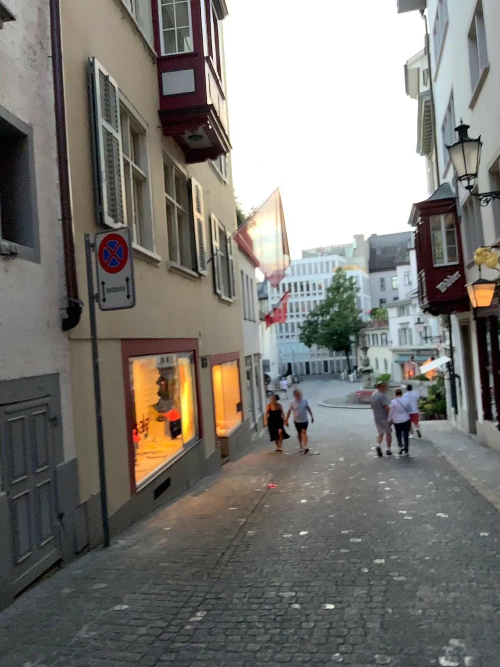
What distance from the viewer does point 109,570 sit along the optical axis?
4.73 m

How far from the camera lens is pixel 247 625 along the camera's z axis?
3480 mm

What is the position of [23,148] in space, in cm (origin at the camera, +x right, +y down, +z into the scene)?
(-177, -140, 439)

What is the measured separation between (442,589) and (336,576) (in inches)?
30.5

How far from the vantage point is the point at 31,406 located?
4.53 m

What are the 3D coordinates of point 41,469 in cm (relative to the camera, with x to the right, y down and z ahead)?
(-173, 119, 468)

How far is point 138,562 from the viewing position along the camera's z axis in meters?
4.91

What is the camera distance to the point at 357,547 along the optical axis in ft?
16.1

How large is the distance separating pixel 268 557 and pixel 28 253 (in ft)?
10.6

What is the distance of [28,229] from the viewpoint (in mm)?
4453

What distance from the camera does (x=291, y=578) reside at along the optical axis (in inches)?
168

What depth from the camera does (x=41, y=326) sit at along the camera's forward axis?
15.3ft

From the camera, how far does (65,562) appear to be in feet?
16.4

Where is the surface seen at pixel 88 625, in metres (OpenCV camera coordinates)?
(-1.03, 1.92, 3.60)
